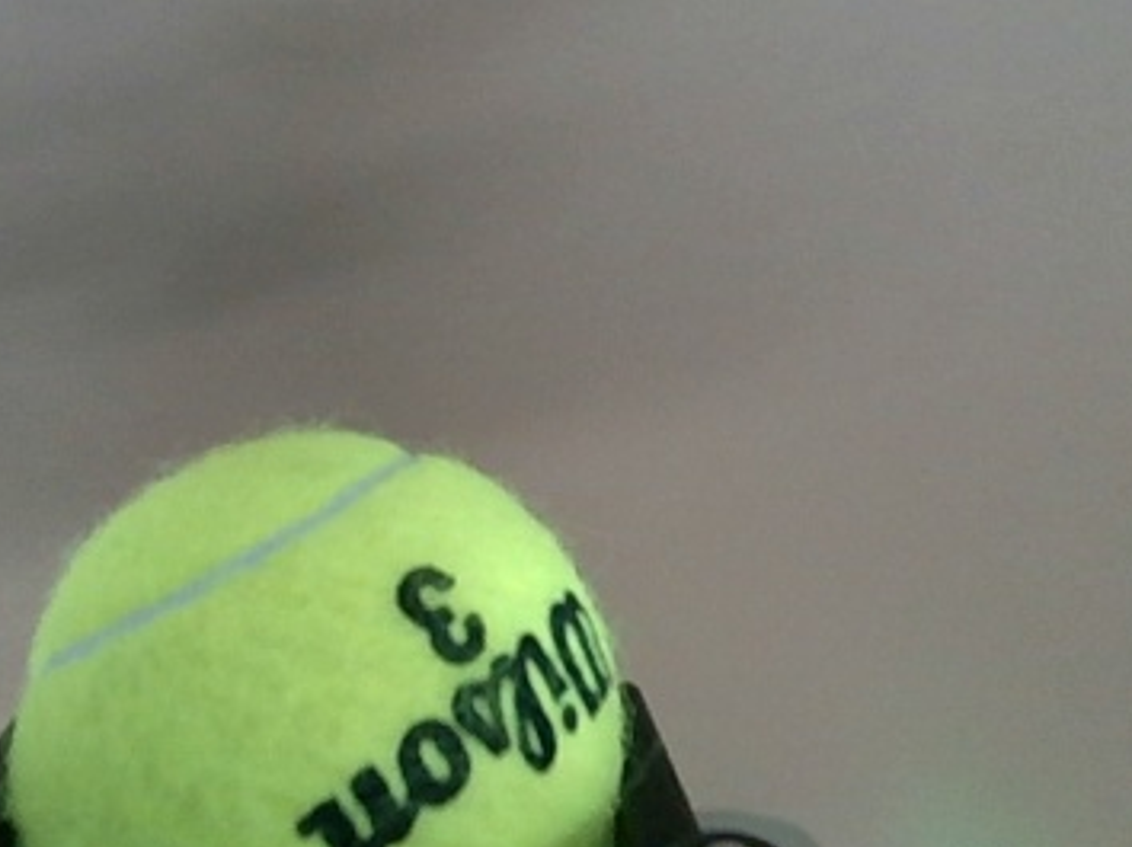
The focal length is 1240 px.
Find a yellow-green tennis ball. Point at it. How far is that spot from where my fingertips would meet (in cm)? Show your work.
Where the fingertips would meet: pixel (335, 733), depth ≈ 16.4 cm
Yellow-green tennis ball: pixel (314, 759), depth ≈ 11.8 cm
Ahead = object depth − fingertip depth = 11.8 − 16.4 = -4.6 cm
Right of the fingertips ≈ 0.1 cm
Down from the fingertips ≈ -1.4 cm
Straight-line distance = √(ahead² + right² + down²) = √((-4.6)² + 0.1² + (-1.4)²) = 4.8 cm
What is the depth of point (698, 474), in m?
0.468
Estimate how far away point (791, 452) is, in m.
0.459
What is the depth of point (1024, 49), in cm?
37.7
